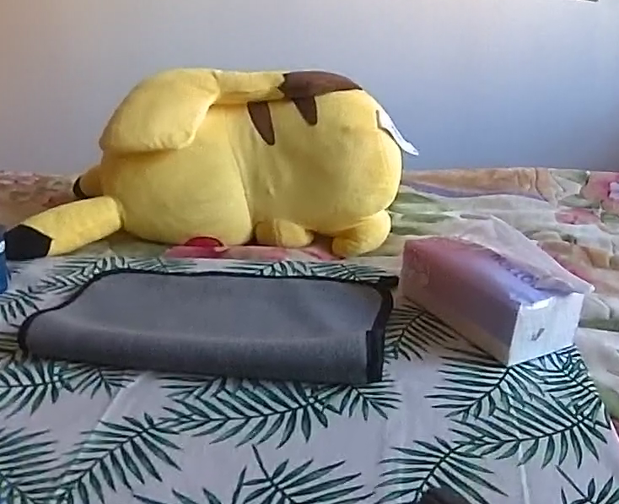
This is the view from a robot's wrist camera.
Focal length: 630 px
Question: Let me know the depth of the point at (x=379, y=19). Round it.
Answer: 165 centimetres

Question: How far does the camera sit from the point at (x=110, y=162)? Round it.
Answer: 76 centimetres

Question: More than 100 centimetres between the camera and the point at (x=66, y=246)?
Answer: no

